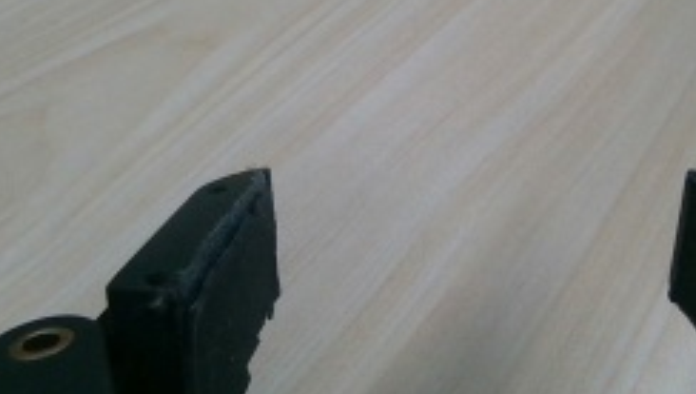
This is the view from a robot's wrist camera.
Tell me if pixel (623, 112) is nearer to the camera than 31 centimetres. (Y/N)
Y.

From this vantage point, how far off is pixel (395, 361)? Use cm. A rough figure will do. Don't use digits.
Fifteen centimetres.

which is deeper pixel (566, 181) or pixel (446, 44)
Pixel (446, 44).

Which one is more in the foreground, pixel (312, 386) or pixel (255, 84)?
Pixel (312, 386).

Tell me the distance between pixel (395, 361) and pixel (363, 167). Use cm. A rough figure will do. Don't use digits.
Six centimetres.

